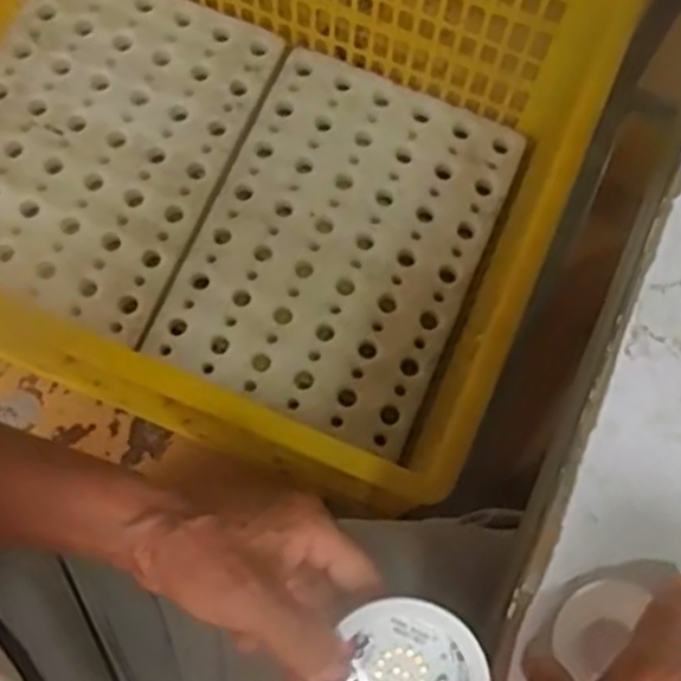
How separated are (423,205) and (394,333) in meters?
0.191

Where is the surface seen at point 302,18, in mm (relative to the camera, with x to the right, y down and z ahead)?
(-55, -467, 1278)

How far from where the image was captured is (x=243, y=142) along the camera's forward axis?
1.251 m

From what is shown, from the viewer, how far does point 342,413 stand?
3.768ft

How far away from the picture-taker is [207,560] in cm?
35.1

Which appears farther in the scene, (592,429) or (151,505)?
(592,429)

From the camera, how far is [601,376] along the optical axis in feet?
1.407

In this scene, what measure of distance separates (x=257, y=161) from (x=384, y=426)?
16.44 inches

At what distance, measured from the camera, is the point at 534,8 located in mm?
1054

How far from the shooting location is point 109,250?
1210mm

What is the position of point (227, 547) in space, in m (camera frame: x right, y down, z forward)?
(-0.046, 0.085, 0.355)

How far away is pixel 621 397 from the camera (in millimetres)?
423

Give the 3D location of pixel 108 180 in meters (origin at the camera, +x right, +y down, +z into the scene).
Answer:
(-0.326, -0.225, 1.237)

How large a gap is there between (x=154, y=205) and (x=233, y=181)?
115 mm

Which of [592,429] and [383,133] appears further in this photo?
[383,133]

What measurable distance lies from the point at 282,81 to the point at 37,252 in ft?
1.404

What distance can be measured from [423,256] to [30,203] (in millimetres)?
552

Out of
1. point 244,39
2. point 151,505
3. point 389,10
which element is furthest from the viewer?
point 244,39

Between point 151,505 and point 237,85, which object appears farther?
point 237,85

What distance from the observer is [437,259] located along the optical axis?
3.964ft

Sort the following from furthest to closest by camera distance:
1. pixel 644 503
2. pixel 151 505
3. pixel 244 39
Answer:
pixel 244 39 > pixel 644 503 > pixel 151 505

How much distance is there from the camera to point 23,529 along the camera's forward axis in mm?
363

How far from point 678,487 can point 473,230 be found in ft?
2.750
